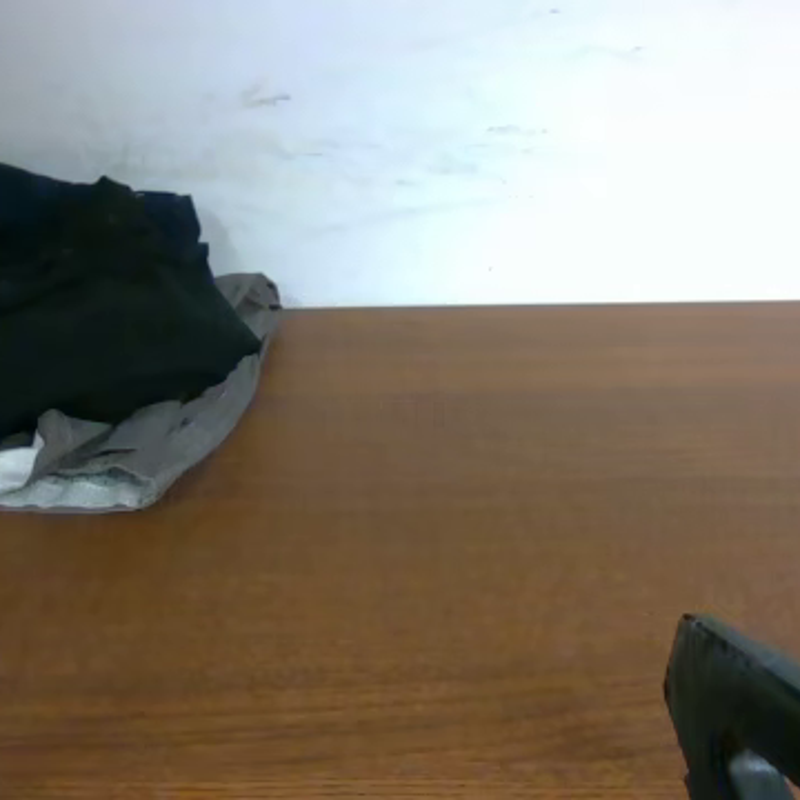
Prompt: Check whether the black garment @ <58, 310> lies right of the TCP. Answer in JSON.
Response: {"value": false}

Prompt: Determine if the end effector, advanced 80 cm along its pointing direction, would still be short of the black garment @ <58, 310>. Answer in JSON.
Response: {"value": false}

